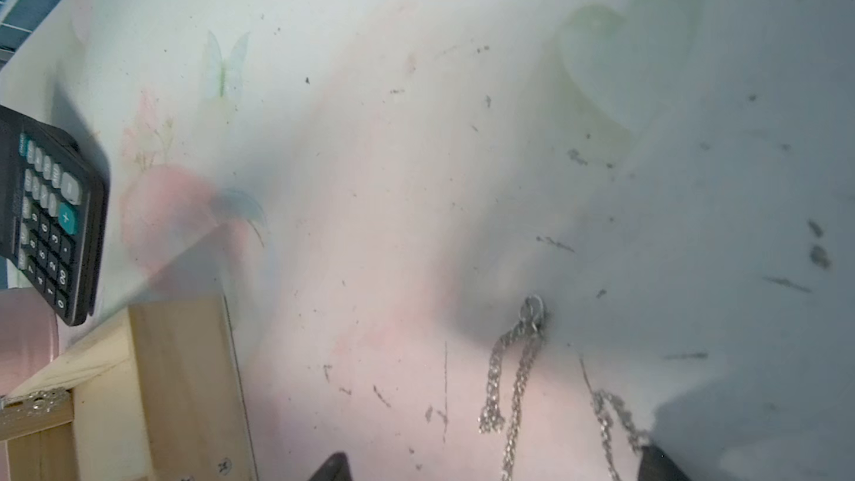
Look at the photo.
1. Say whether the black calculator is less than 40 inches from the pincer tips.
yes
